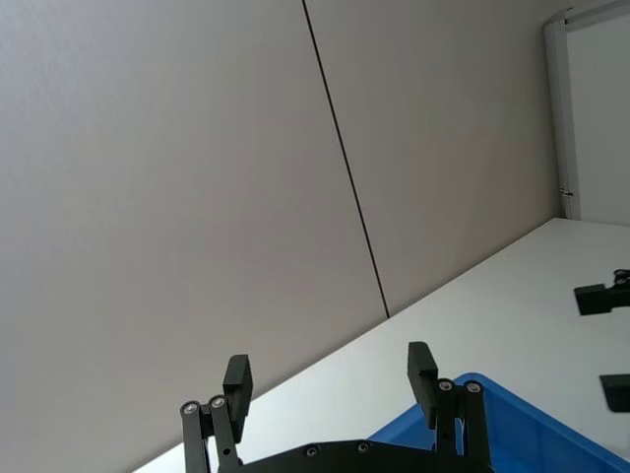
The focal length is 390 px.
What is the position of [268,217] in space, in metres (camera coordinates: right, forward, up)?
(-0.061, 0.492, 0.017)

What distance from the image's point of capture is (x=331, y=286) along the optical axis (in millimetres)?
551

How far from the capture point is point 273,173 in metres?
0.488

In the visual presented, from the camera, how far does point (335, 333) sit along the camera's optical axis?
565 millimetres

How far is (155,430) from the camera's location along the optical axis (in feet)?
1.498

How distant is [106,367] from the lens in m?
0.423

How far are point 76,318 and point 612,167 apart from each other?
32.19 inches

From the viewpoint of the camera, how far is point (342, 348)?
0.558 metres

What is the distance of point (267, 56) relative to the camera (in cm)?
46.5

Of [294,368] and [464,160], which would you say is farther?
[464,160]

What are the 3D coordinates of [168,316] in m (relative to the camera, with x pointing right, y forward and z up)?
(-0.172, 0.449, -0.100)

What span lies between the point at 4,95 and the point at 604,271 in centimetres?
75.8

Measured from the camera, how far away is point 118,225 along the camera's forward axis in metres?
0.412

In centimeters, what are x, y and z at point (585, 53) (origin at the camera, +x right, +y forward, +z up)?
(43.1, 61.6, 28.4)

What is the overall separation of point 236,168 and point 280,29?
0.177 metres

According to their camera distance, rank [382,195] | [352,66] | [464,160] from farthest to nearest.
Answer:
[464,160] → [382,195] → [352,66]

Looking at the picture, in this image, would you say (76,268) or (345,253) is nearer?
(76,268)

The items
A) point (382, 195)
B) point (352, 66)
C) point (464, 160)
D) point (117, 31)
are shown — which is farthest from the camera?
point (464, 160)

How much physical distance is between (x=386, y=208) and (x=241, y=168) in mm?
227

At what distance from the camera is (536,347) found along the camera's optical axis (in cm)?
45.8

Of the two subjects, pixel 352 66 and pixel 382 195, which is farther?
pixel 382 195

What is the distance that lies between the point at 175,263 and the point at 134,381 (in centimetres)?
14.2

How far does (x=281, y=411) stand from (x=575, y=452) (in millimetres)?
309
